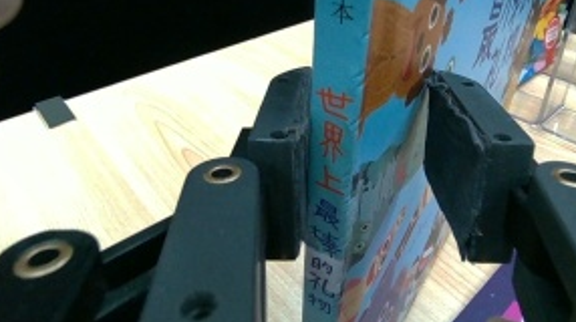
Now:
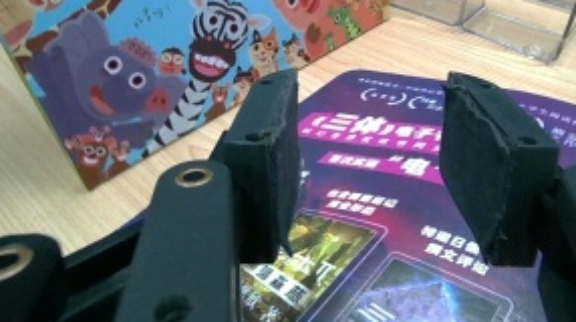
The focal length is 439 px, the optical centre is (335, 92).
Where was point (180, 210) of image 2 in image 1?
on the gripper
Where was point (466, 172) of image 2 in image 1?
on the gripper
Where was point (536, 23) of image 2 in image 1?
out of view
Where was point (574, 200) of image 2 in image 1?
on the gripper
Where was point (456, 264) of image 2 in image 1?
out of view
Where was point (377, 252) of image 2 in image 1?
out of view
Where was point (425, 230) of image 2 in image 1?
out of view
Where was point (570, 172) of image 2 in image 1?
on the gripper
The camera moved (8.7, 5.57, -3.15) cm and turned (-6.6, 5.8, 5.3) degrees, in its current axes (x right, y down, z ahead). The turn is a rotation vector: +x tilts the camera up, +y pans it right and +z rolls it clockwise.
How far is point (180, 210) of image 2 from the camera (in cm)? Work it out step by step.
Match in image 1: it moves with the camera, so can't triangulate
Depth ≈ 6.3 cm
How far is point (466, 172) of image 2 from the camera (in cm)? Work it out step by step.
Match in image 1: it moves with the camera, so can't triangulate
Depth ≈ 9.1 cm
